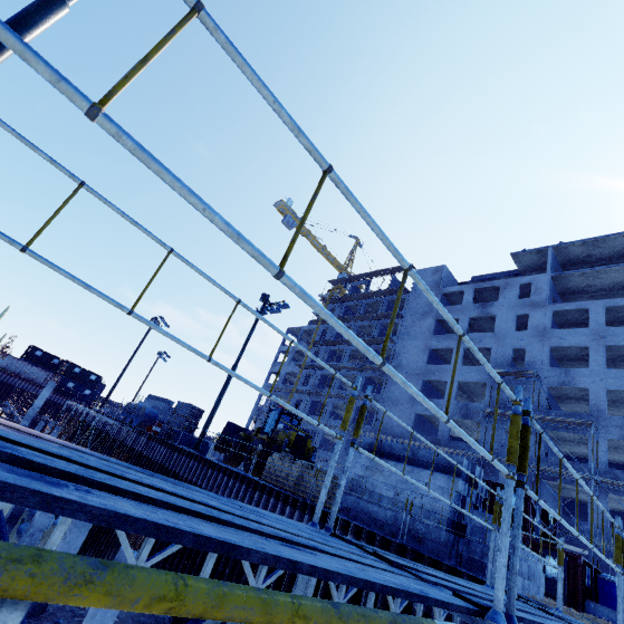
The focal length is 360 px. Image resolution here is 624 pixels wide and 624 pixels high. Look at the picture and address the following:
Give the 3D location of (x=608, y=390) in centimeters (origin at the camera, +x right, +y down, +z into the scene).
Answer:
(2389, 628, 2953)

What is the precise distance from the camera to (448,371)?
3942 centimetres

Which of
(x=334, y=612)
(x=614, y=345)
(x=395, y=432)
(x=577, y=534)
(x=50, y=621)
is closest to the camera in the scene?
(x=334, y=612)

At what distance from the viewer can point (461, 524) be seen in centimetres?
1083

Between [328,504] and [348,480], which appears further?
[328,504]

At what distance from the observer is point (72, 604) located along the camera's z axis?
68 centimetres

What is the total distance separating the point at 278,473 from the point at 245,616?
16669 mm

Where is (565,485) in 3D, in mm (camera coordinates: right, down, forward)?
(19318, 13199, 27960)

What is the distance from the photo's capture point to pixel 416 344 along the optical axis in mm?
44128

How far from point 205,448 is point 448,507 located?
1845 centimetres

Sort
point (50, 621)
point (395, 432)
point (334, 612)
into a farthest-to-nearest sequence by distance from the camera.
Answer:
point (395, 432) > point (50, 621) > point (334, 612)

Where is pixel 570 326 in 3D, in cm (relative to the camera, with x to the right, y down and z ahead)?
(2670, 147, 3768)

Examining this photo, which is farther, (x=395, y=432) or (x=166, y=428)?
(x=395, y=432)

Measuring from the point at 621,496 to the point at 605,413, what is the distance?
595 centimetres

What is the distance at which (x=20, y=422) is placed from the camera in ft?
106

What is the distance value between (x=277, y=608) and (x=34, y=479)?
2.36ft

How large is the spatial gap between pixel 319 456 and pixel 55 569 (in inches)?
1845

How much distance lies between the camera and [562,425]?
2983 centimetres

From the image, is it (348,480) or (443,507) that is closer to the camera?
(443,507)

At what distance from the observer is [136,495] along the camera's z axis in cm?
120

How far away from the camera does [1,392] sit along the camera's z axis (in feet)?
163

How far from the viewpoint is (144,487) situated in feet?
4.50

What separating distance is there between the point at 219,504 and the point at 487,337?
1636 inches
